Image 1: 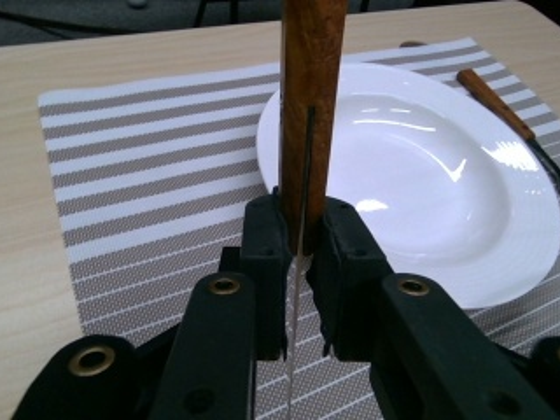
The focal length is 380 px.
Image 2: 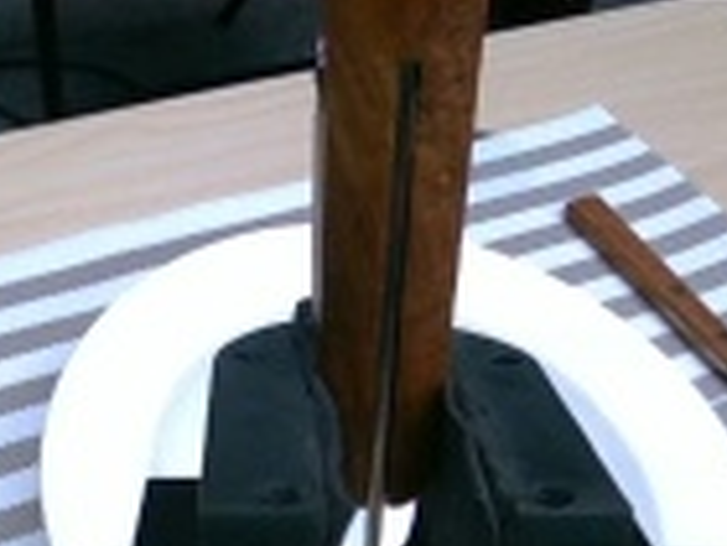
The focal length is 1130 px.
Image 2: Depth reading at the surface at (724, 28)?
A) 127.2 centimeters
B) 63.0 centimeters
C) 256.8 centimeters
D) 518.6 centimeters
B
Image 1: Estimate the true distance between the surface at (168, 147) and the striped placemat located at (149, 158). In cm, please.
1.6 centimeters.
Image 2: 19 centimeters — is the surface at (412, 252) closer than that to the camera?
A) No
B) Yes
B
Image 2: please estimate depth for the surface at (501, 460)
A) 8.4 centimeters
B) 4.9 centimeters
A
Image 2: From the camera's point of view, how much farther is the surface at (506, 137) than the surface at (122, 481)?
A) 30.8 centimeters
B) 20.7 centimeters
B
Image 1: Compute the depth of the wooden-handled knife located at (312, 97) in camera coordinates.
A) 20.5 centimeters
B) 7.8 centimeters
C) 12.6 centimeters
B
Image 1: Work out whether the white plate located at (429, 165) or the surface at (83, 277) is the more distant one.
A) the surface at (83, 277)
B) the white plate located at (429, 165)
B
